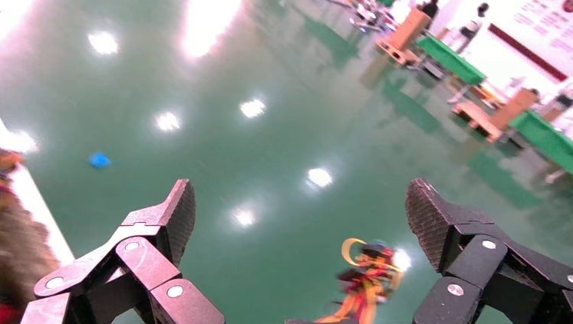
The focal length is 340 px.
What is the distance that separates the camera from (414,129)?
3967 millimetres

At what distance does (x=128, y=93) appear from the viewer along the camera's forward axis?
184.9cm

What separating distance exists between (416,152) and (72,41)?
10.240 ft

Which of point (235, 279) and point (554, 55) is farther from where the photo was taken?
point (554, 55)

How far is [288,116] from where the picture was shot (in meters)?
2.616

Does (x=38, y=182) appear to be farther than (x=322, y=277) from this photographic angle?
No

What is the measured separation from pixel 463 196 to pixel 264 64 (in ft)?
7.687

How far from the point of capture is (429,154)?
12.061ft

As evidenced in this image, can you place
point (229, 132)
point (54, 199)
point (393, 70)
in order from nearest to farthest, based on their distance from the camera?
1. point (54, 199)
2. point (229, 132)
3. point (393, 70)

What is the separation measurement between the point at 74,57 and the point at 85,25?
0.419 m

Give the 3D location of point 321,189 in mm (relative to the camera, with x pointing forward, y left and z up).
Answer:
(2169, -221, -180)

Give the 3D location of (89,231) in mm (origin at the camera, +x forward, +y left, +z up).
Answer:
(1203, 730, -258)

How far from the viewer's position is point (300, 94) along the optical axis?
2987 mm

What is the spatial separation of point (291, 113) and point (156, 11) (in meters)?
1.420

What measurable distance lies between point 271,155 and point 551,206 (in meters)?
4.756

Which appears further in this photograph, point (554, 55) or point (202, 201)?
point (554, 55)

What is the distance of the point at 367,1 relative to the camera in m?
6.375

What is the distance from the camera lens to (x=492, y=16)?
610.3cm

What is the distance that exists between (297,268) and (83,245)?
3.043ft

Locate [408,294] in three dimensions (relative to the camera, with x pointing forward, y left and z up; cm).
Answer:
(190.8, -69.8, -76.2)

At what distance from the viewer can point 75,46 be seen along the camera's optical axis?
75.13 inches

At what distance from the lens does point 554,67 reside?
5.975 m

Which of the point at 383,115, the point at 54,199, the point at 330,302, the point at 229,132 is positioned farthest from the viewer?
the point at 383,115
